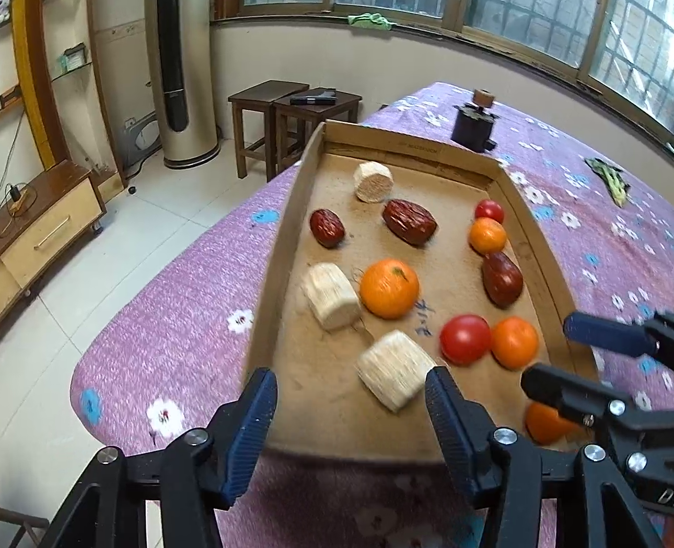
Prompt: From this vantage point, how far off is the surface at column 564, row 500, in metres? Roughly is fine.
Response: The distance from the camera to the surface at column 564, row 500 is 0.05 m.

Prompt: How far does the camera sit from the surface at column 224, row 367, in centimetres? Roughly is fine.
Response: From the viewpoint of this photo, the surface at column 224, row 367 is 17 cm away.

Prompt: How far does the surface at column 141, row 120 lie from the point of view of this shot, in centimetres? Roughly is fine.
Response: The camera sees the surface at column 141, row 120 at a depth of 158 cm.

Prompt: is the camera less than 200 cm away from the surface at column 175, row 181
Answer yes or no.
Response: Yes.

